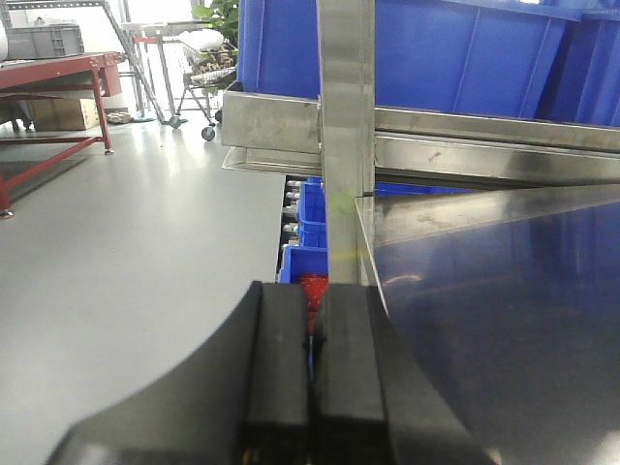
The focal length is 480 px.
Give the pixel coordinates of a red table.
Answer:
[48, 77]

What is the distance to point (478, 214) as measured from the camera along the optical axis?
1.718 ft

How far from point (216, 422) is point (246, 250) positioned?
2011mm

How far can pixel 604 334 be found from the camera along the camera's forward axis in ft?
1.082

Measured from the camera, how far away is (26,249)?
2.173 metres

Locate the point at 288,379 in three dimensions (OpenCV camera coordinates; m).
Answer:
(-0.002, 0.029, 0.082)

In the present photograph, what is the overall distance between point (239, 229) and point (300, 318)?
2187 mm

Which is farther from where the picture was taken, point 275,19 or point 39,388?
point 39,388

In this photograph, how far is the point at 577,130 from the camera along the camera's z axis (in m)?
0.616

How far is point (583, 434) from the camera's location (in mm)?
253

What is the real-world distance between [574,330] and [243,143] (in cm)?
41.2

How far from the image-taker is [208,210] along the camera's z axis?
8.282ft

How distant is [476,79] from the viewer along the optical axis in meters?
0.676

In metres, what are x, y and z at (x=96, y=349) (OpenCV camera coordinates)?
(-0.615, 0.422, 1.466)

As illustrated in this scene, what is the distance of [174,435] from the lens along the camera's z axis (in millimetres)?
62

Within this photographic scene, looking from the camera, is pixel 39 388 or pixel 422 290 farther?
pixel 39 388

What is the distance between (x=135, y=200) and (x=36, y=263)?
30.37 inches

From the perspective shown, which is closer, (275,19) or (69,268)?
(275,19)
